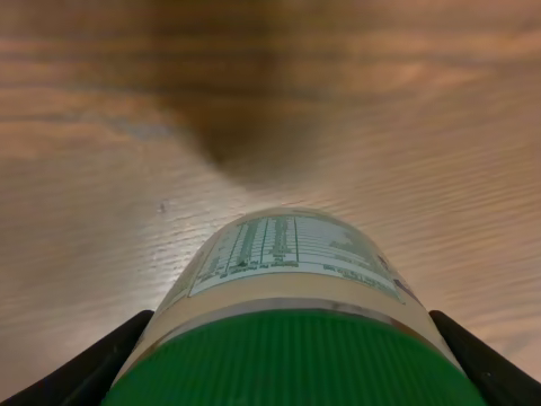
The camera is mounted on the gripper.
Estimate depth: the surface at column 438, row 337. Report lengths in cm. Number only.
7.1
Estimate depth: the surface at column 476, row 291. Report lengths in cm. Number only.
23.8
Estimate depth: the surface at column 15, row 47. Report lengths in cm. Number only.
16.5
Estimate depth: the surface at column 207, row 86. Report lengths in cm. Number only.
18.2
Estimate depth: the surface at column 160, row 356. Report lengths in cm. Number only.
6.1
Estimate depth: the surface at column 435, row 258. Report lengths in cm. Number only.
22.7
